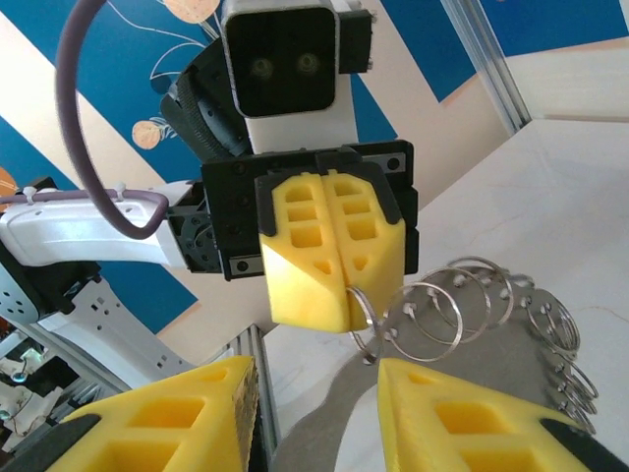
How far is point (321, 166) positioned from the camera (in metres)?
0.160

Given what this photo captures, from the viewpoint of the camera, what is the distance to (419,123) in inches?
31.04

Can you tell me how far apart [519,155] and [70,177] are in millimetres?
815

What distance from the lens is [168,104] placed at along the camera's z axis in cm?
24.2

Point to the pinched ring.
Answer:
(367, 310)

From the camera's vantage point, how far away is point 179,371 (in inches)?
19.49

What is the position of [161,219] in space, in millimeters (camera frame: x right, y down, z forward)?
(-111, -12, 284)

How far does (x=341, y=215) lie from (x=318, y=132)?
6.0 centimetres

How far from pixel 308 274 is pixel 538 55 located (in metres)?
0.762

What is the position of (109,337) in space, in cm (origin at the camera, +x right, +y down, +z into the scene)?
(-22.6, 11.3, 42.7)

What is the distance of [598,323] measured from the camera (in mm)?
392

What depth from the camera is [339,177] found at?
15.4 cm

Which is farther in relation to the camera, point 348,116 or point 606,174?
point 606,174

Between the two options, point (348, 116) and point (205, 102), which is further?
point (205, 102)

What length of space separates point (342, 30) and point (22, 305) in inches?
15.66

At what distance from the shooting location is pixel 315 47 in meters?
0.145

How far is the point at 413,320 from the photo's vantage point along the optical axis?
0.129 meters

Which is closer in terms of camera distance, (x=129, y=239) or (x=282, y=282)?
(x=282, y=282)
